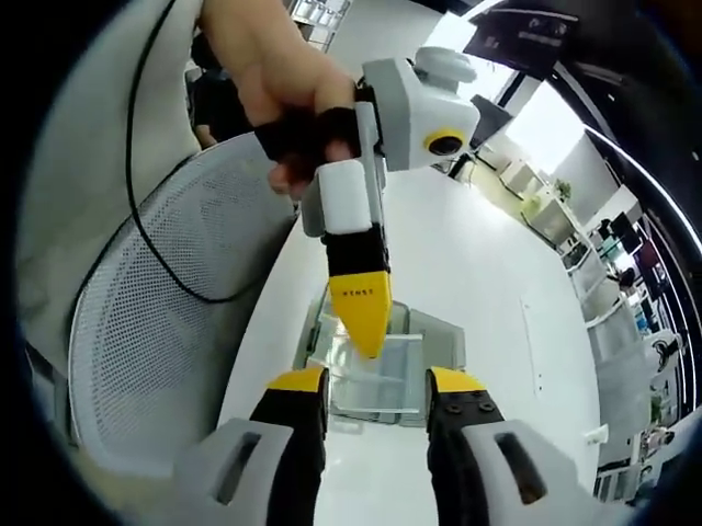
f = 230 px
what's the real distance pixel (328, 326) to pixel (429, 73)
25.4 cm

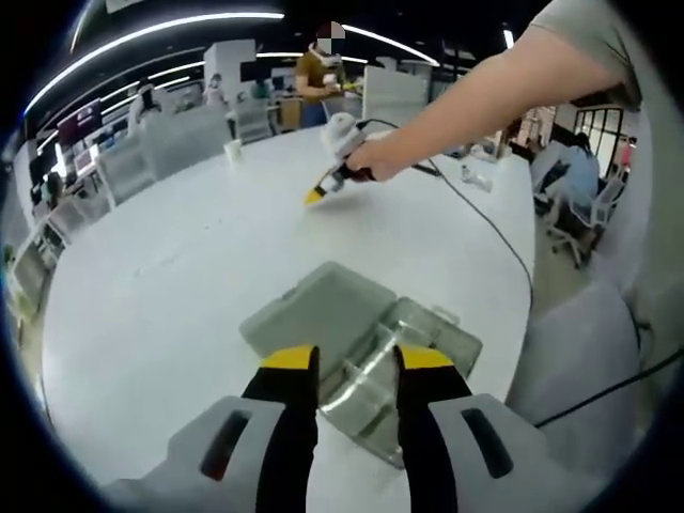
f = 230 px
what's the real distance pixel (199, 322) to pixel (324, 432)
22.4 cm

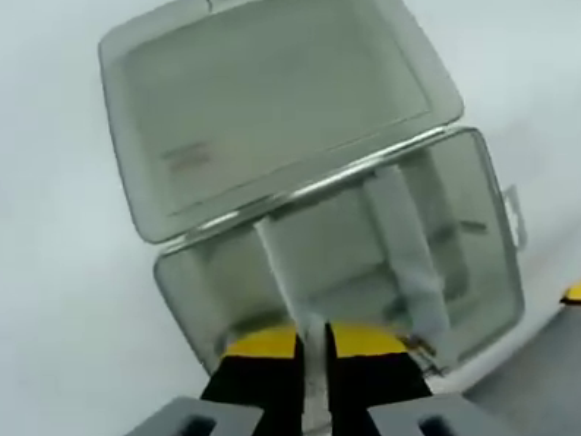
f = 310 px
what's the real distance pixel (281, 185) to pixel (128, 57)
10.8 cm

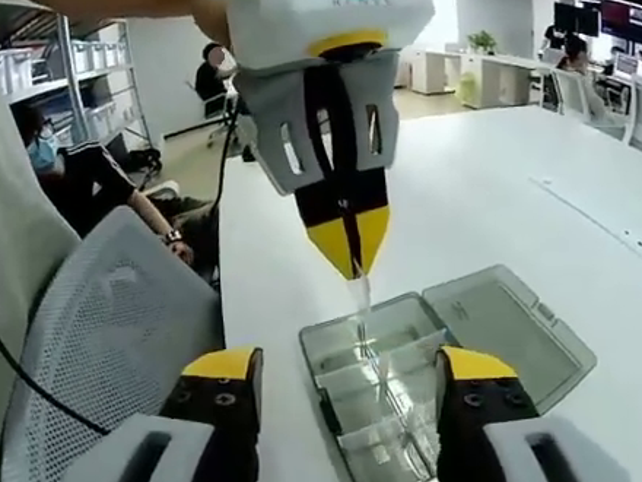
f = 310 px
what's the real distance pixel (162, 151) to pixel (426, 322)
416.4 cm

